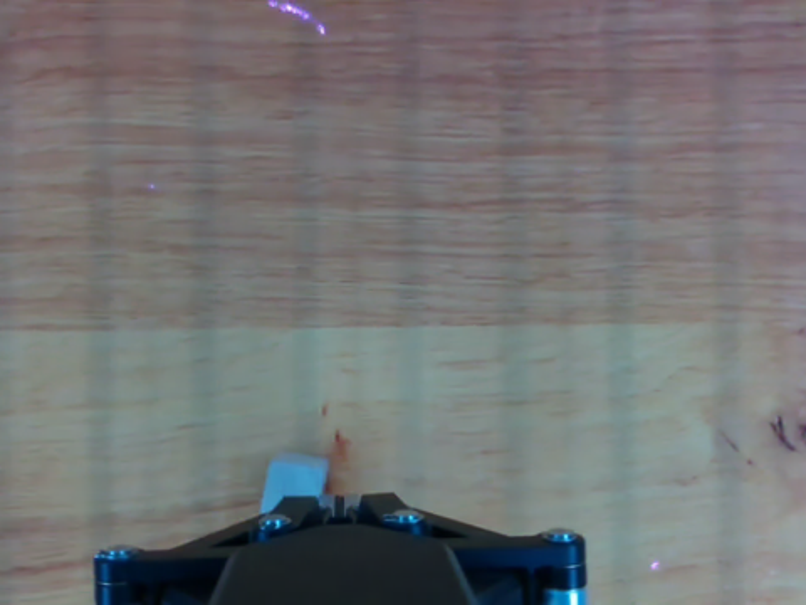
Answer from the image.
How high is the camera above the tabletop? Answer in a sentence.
The lens's height over the tabletop is 0.294 metres.

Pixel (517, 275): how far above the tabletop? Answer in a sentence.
Measured up from the tabletop, pixel (517, 275) is at 0.000 metres.

